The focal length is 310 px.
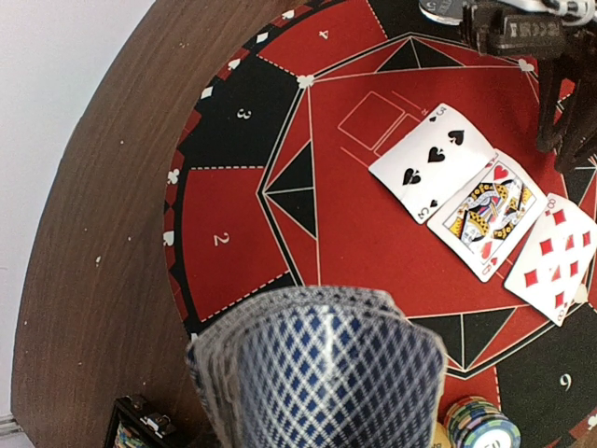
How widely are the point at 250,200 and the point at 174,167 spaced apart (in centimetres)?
9.3

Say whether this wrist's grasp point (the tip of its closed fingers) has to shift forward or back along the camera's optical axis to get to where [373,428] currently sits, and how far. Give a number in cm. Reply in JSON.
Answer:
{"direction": "back", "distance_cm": 4.2}

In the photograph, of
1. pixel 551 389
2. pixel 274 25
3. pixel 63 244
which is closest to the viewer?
pixel 551 389

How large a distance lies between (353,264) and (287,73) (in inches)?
7.30

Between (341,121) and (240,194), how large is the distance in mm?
103

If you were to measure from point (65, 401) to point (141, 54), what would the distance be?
18.54 inches

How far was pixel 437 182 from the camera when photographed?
21.0 centimetres

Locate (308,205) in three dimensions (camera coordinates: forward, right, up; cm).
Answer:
(23.8, 0.1, 2.1)

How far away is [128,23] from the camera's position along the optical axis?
1.186 feet

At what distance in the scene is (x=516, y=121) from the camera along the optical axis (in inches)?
8.16

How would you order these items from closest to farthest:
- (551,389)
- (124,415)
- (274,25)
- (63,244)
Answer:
(551,389), (124,415), (274,25), (63,244)

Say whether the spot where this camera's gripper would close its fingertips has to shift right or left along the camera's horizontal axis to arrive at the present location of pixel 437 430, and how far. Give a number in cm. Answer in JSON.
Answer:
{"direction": "right", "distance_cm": 9.0}

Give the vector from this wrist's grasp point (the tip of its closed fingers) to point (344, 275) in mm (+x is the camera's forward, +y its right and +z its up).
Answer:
(128, 25, 22)

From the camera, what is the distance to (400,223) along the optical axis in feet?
0.716

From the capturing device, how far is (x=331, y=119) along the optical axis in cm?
24.7

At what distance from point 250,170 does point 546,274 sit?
0.805 feet

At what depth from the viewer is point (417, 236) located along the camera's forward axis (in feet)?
0.700

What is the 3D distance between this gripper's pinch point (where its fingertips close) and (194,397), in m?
0.194

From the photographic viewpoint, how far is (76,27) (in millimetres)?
294

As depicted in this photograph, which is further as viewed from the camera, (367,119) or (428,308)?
(367,119)

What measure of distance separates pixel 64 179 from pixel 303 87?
343 millimetres

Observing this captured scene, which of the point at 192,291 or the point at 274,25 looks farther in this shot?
the point at 274,25

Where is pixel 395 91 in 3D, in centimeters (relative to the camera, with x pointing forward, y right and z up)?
(23.8, 7.3, 11.8)

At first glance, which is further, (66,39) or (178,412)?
(66,39)

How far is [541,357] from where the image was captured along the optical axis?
17.2cm

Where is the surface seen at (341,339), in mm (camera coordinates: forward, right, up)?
(55, 6, -19)

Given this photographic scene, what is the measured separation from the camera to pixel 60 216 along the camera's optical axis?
12.87 inches
